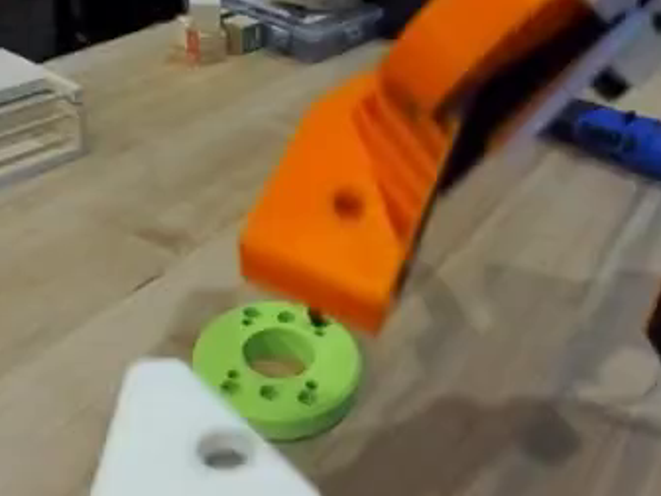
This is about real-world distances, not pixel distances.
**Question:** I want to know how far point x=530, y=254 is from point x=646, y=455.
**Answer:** In the real scene, point x=530, y=254 and point x=646, y=455 are separated by 17.3 cm, point to point.

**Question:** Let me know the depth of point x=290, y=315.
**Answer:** In this image, the depth of point x=290, y=315 is roughly 39.8 cm.

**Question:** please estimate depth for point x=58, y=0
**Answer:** From where the picture was taken, point x=58, y=0 is about 270.2 cm away.

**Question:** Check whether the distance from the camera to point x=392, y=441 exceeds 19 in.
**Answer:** No.

